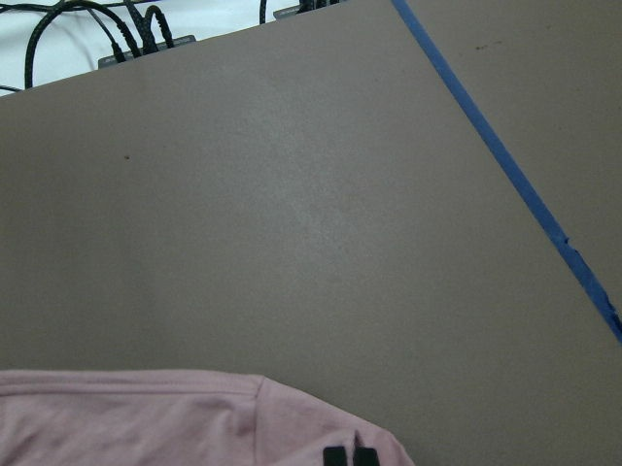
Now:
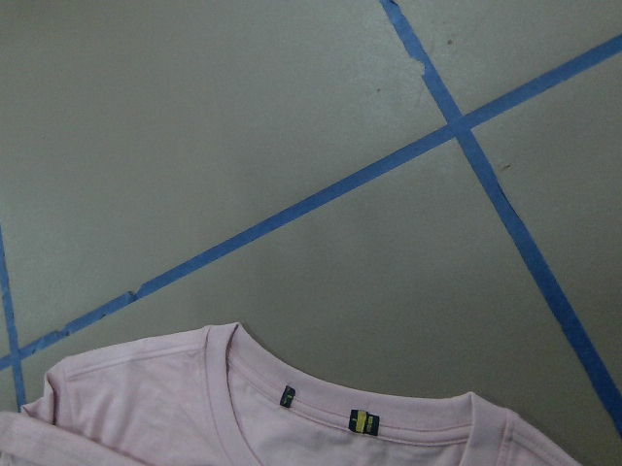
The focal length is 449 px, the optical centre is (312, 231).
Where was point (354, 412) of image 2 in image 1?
out of view
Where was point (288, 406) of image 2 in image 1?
out of view
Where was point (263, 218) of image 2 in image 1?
out of view
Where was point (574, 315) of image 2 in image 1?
out of view
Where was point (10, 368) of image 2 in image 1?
out of view
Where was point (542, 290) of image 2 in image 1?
out of view
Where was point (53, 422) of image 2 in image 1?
out of view
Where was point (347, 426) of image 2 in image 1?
out of view
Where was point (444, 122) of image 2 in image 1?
out of view
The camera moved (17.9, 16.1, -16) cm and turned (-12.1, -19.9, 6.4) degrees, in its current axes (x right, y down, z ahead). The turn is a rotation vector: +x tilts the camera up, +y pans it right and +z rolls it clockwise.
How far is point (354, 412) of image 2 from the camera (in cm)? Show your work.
In image 1: out of view, so can't triangulate
Estimated depth: about 27.0 cm
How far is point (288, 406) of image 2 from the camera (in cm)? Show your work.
In image 1: out of view, so can't triangulate
Estimated depth: about 28.5 cm
